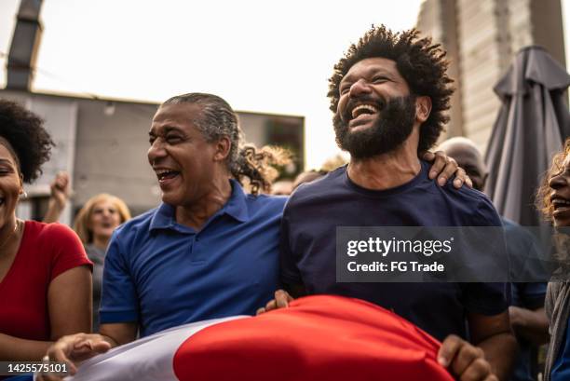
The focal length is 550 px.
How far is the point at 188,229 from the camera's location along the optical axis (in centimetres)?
232

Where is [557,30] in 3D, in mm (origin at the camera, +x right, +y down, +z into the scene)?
(2246, -1321, 4566)

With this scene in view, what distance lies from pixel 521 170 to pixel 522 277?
151cm

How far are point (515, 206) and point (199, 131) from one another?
2065 millimetres

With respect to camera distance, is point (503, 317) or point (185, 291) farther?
point (185, 291)

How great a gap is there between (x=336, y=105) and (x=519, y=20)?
5.06 meters

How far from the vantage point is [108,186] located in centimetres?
1257

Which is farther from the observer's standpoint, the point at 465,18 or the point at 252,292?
the point at 465,18

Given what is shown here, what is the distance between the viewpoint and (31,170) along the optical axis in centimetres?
246

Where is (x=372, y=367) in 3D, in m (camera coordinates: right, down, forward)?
(0.23, 0.46, 1.44)

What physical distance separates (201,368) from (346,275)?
0.53 meters

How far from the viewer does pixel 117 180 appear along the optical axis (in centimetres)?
1248

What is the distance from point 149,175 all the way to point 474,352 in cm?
1173

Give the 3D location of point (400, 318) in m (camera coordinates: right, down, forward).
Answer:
(0.33, 0.37, 1.59)

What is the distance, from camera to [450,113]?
2250 millimetres

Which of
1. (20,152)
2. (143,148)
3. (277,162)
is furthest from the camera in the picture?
(143,148)

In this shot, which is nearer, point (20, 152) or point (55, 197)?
point (20, 152)

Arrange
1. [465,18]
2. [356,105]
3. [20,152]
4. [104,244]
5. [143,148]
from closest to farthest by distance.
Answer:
1. [356,105]
2. [20,152]
3. [104,244]
4. [465,18]
5. [143,148]

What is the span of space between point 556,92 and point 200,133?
2471 millimetres

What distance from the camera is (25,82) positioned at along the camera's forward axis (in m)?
8.24

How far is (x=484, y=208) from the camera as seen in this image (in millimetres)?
1815

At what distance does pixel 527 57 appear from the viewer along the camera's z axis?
372 cm

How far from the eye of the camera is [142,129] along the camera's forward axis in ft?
32.0
